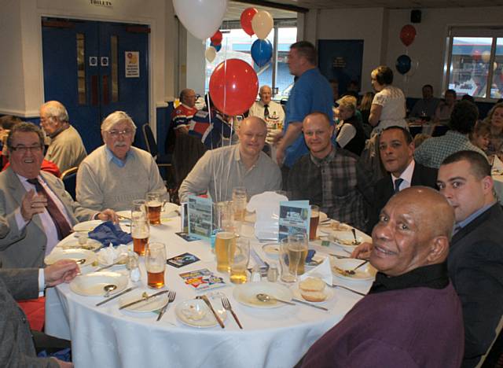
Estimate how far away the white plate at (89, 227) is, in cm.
260.4
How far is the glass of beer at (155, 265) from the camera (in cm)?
193.7
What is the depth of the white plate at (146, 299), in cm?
182.8
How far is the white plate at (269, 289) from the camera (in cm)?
190.5
